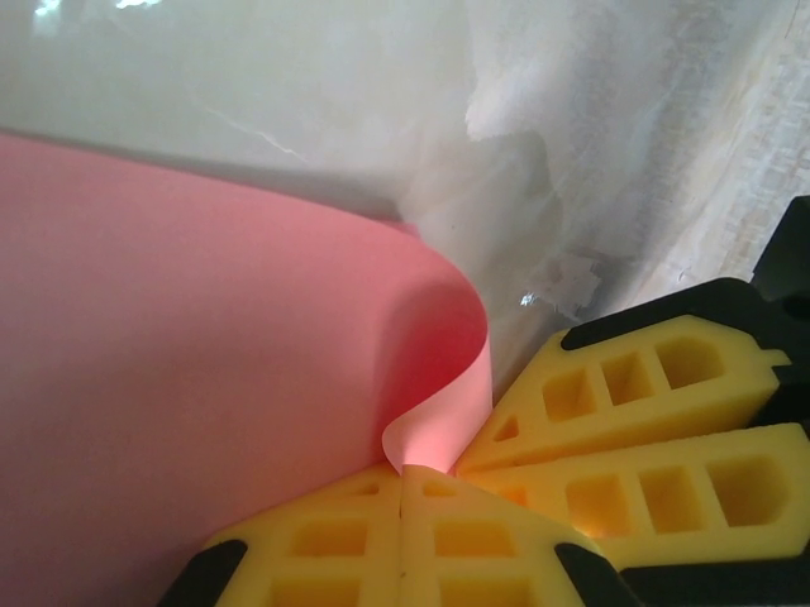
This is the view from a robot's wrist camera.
### where's the pink sheet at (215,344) from the tool tip, lateral vertical and depth
I need it in centimeters.
left: 2.0 / up: 4.5 / back: 2.3

